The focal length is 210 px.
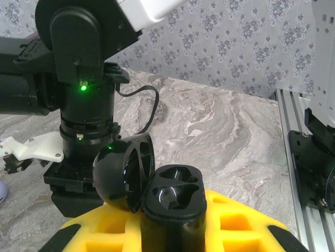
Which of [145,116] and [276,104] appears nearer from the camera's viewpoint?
[145,116]

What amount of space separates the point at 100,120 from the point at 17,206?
9.28 inches

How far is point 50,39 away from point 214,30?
55.7 cm

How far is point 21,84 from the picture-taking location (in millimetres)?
184

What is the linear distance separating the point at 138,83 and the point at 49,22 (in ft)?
1.578

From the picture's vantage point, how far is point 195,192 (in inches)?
2.80

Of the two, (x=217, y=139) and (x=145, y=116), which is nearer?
(x=217, y=139)

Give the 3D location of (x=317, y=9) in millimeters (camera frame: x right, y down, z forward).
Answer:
(168, -132, 231)

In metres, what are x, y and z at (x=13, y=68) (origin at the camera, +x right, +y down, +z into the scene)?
(-0.139, -0.051, 0.179)

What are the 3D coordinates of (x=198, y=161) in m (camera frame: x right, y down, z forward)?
(0.057, 0.071, 0.416)

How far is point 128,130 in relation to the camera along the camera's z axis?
0.471 m

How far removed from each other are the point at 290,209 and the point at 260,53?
0.455 metres

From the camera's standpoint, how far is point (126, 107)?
53.3 cm

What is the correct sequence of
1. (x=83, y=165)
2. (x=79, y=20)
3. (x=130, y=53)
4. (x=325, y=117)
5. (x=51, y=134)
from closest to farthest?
1. (x=79, y=20)
2. (x=83, y=165)
3. (x=51, y=134)
4. (x=325, y=117)
5. (x=130, y=53)

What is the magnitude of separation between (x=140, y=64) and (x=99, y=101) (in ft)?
1.944

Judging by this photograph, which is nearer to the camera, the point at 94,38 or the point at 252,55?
the point at 94,38

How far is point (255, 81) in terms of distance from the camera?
26.48 inches

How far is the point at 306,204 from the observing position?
356 millimetres

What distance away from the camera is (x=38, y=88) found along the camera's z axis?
0.191 meters

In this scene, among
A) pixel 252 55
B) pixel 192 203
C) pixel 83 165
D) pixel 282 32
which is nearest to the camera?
pixel 192 203

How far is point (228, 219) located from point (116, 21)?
15.5 cm

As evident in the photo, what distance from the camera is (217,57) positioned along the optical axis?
0.662 m

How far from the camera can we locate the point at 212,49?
0.653m
